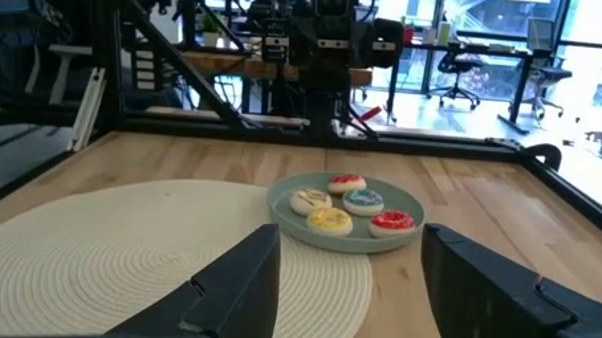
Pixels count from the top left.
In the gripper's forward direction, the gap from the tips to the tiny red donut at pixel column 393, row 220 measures 12.7 in.
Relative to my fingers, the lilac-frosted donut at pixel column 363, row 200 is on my right.
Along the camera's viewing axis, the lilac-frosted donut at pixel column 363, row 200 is 20.3 in out.
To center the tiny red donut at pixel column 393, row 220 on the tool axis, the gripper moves 2.7 in to the right and 6.0 in down.
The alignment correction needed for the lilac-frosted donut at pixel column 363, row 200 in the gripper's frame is 1.7 in to the right and 6.0 in down.
